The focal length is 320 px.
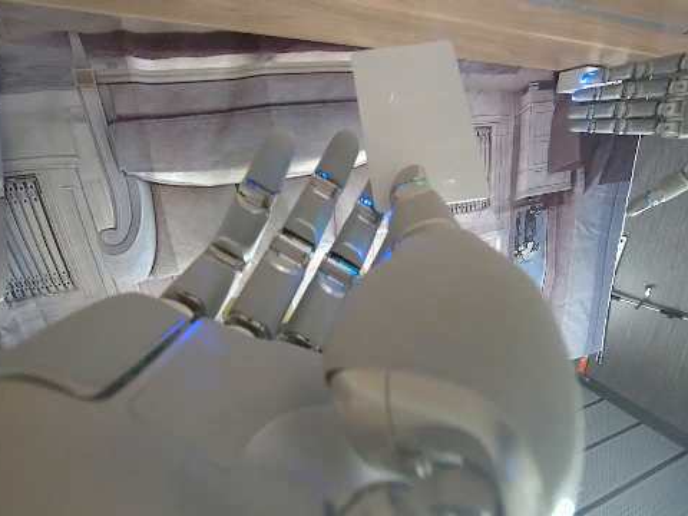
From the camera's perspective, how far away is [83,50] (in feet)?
1.615

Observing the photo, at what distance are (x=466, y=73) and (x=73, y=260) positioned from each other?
0.868 meters

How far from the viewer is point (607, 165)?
0.966 metres

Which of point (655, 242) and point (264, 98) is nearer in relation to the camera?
point (264, 98)

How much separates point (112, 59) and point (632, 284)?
7.848 ft

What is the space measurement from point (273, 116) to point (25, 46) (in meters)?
0.365

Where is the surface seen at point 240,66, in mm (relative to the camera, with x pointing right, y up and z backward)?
(-186, 315, -571)

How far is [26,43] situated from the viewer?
468 mm

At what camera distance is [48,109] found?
486 millimetres

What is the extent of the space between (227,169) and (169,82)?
156 millimetres

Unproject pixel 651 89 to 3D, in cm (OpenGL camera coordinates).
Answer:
(37.7, 19.1, -40.0)

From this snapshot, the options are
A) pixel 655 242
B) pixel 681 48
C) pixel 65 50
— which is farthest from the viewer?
pixel 655 242

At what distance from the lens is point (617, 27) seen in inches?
21.61

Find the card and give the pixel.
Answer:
[417, 122]

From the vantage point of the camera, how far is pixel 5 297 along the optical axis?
1.644ft

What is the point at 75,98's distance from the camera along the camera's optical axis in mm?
495

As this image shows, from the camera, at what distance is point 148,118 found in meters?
0.540

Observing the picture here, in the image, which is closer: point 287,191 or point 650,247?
point 287,191
